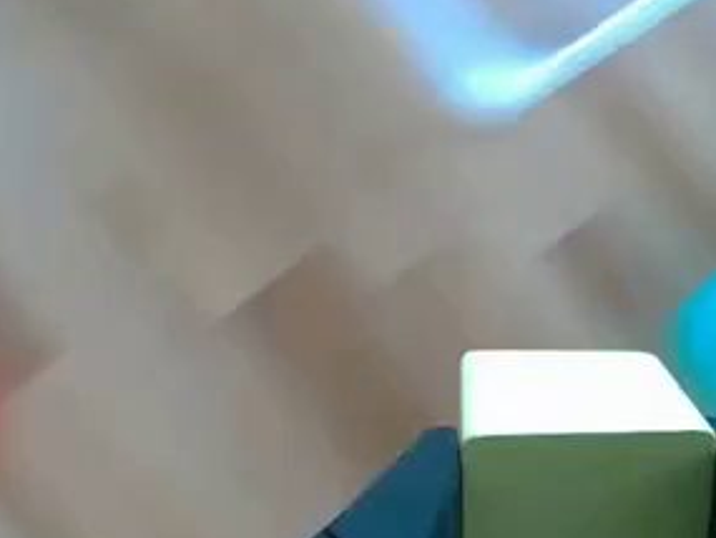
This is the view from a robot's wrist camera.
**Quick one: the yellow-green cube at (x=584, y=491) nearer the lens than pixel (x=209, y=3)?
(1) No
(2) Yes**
(2) Yes

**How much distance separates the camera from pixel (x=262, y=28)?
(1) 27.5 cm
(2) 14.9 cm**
(1) 27.5 cm

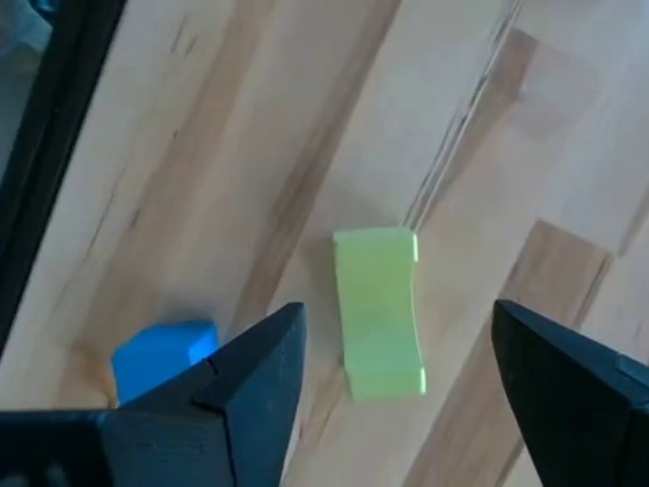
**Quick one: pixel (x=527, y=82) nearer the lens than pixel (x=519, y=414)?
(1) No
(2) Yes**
(1) No

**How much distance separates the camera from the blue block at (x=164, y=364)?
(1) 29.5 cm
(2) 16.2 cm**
(2) 16.2 cm

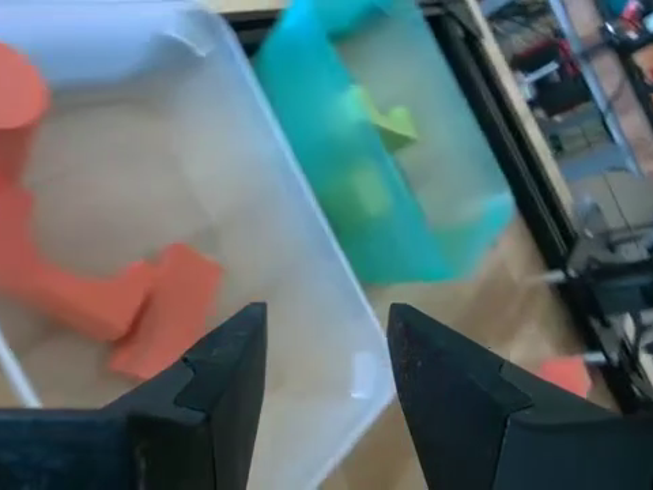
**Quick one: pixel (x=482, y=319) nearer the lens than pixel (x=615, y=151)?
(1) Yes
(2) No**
(1) Yes

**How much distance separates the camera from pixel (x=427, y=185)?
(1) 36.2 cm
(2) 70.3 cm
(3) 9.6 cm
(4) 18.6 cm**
(1) 36.2 cm

